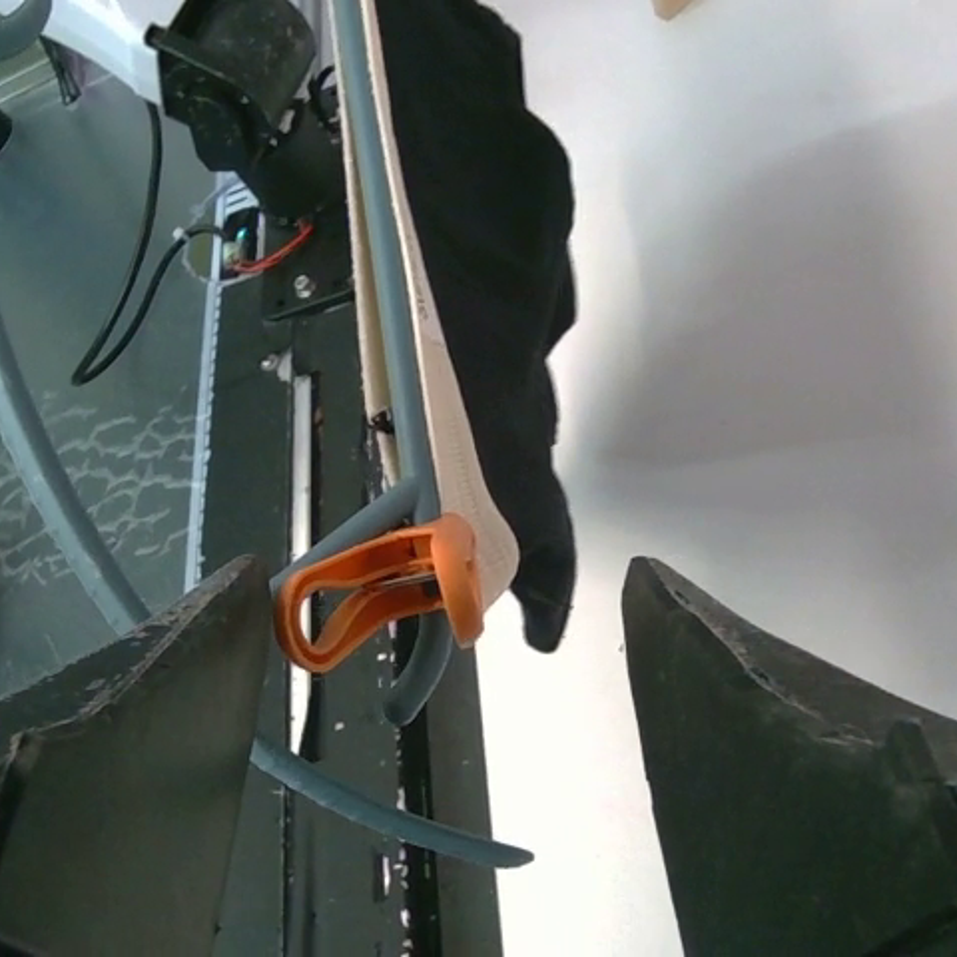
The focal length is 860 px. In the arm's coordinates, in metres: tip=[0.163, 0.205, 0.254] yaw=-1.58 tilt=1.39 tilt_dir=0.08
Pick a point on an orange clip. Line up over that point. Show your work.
Orange clip: pixel (409, 573)
Where the gripper would land: (446, 576)
Error right in the picture: about -0.006 m
Error up in the picture: about 0.001 m
Picture right, in the arm's axes = (cos(yaw), sin(yaw)) = (cos(-1.58), sin(-1.58)) = (-0.009, -1.000)
Picture up, in the arm's axes = (-sin(yaw), cos(yaw)) = (1.000, -0.009)
Move = error right * picture right + error up * picture up = -0.006 * (-0.009, -1.000) + 0.001 * (1.000, -0.009) = (0.001, 0.006) m
Goal = tip + move = (0.163, 0.205) + (0.001, 0.006) = (0.164, 0.211) m
Length of the move = sqrt(0.001^2 + 0.006^2) = 0.006 m
Already lined up (within 0.02 m)? 0.006 < 0.02, so yes
